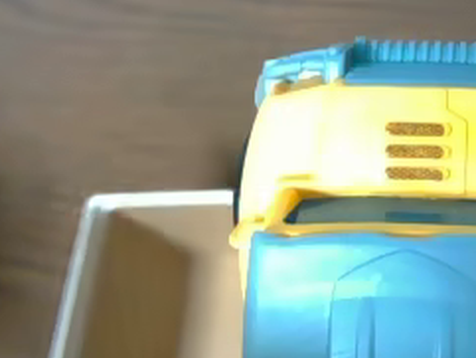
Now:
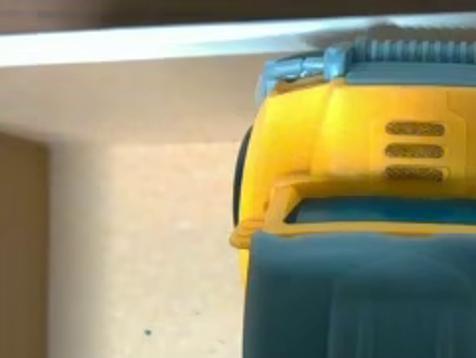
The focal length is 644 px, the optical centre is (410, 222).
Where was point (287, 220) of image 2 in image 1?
moved
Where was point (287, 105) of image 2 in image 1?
moved
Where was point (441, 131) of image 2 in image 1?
moved
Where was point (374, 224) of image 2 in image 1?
moved
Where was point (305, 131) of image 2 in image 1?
moved
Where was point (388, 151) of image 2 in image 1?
moved
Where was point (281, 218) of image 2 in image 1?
moved
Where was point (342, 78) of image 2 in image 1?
moved
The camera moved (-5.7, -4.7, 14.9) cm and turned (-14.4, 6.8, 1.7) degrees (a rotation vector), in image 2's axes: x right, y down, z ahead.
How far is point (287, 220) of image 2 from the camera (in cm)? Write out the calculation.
In image 1: it moved, so can't triangulate
Depth ≈ 8.4 cm
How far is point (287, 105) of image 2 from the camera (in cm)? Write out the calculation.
In image 1: it moved, so can't triangulate
Depth ≈ 9.2 cm
